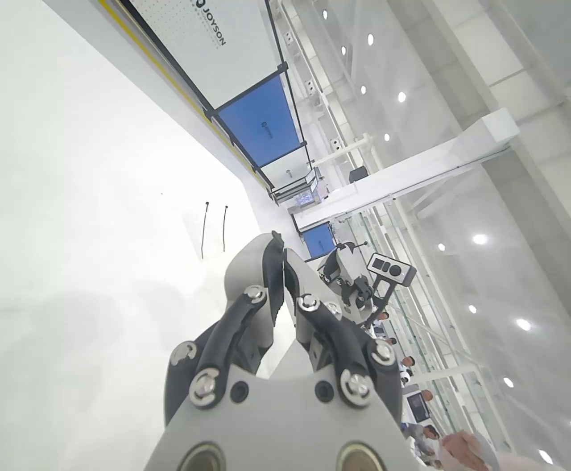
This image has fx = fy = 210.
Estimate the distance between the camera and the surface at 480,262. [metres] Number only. 3.30
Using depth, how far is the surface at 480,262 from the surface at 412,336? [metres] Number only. 2.56
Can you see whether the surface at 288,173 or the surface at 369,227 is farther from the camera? surface at 369,227
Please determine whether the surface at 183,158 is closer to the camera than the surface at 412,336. yes
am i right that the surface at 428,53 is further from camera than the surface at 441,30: yes
